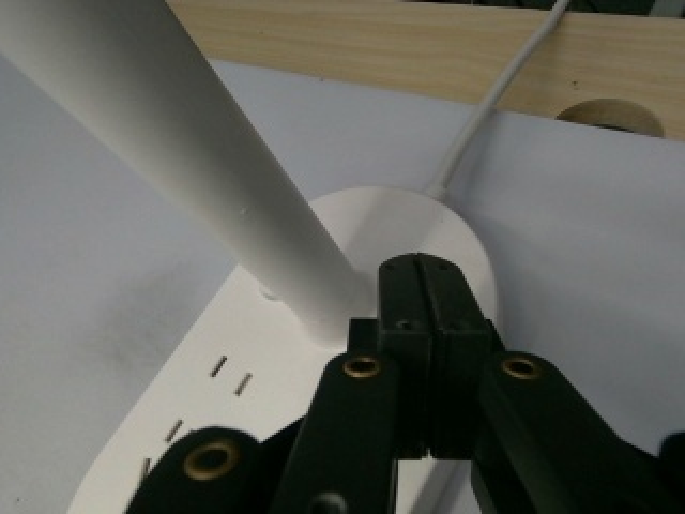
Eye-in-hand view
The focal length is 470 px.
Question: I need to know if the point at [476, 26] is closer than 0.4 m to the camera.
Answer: Yes

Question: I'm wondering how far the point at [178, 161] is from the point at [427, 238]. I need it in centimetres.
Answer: 9.3 cm

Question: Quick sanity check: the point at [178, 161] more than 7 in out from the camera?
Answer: No

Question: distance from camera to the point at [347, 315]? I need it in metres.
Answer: 0.126 m

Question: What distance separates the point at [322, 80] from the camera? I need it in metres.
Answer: 0.263 m

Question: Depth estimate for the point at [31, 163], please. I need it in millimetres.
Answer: 331 mm

